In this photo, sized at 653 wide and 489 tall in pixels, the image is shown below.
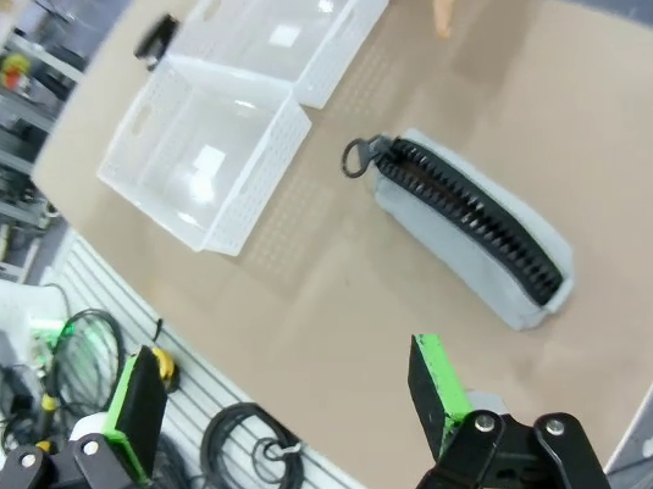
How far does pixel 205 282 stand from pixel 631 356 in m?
0.529

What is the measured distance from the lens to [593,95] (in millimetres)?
418

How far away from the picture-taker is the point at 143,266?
2.153ft

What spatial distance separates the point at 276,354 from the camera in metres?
0.531

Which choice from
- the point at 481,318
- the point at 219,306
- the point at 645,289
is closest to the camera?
the point at 645,289

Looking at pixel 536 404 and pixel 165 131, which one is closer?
pixel 536 404

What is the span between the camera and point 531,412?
0.370m

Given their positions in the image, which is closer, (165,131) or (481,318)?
(481,318)

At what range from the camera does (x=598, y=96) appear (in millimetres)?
415

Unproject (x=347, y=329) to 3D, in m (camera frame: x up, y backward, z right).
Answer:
(-0.097, -0.502, 0.024)

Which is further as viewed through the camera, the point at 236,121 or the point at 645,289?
the point at 236,121

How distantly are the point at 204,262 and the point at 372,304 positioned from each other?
0.263 metres

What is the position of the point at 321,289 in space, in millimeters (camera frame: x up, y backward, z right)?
(-54, -532, -6)

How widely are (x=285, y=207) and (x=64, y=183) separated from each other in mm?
562

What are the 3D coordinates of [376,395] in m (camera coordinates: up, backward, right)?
(-0.162, -0.458, 0.054)

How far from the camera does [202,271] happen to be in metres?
0.617

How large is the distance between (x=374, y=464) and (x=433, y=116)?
408mm

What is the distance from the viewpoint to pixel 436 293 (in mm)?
465

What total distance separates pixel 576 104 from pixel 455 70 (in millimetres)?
163

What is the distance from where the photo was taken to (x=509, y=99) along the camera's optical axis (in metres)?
0.479

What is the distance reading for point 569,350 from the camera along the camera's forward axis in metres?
0.368

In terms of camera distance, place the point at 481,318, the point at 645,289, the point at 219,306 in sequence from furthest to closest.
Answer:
the point at 219,306 → the point at 481,318 → the point at 645,289

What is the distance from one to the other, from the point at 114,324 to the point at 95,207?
0.719 feet
